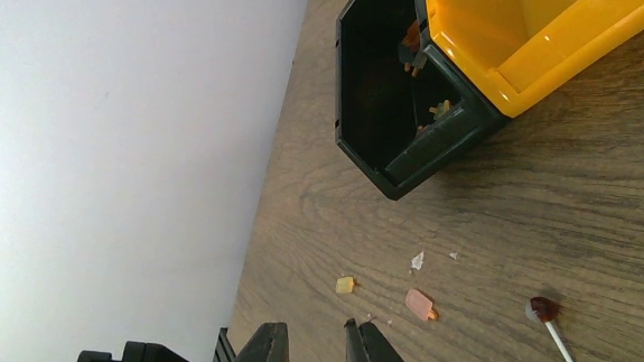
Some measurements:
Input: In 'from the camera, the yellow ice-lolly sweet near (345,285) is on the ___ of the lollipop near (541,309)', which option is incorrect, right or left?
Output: Right
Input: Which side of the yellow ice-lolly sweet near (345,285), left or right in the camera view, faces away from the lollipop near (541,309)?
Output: Left
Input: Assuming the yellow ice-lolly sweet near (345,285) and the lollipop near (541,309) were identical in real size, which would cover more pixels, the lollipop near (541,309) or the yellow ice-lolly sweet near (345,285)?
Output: The lollipop
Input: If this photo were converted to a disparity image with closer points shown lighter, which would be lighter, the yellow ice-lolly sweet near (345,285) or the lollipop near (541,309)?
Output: The lollipop
